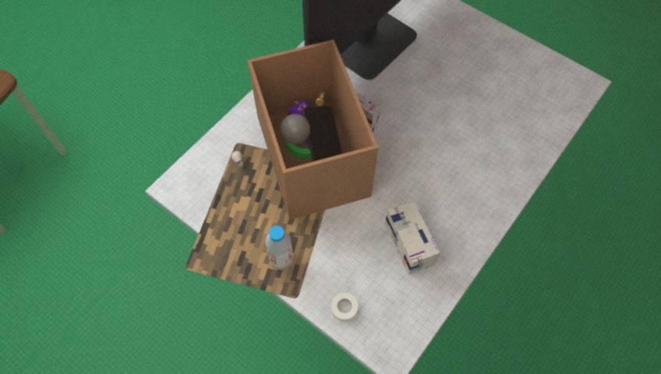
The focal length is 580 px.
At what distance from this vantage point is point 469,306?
6.785 feet

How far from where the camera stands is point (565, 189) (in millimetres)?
2291

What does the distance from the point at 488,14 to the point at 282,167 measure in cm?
193.1

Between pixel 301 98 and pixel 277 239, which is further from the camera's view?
pixel 301 98

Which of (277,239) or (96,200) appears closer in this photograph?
(277,239)

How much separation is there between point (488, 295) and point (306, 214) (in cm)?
101.5

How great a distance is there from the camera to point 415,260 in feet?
4.010

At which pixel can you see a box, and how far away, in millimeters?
(411, 238), 1246 millimeters

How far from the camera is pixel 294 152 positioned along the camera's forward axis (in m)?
1.410

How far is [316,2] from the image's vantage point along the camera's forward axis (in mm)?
1242

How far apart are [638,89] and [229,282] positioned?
1905mm

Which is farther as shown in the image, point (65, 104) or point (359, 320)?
point (65, 104)

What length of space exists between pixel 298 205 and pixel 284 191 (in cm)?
6.6

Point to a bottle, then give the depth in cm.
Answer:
(279, 248), 119.4 cm

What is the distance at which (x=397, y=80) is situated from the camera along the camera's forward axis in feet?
5.055

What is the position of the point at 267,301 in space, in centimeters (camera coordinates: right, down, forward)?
(-22.3, 40.6, 207.3)

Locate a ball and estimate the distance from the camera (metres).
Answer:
(295, 128), 1.270 metres

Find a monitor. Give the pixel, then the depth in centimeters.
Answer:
[362, 26], 148.1 centimeters

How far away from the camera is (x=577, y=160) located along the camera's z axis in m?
2.353

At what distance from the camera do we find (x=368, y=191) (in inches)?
52.95

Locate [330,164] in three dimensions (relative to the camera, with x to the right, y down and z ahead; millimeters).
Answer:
(-1, -45, 1182)
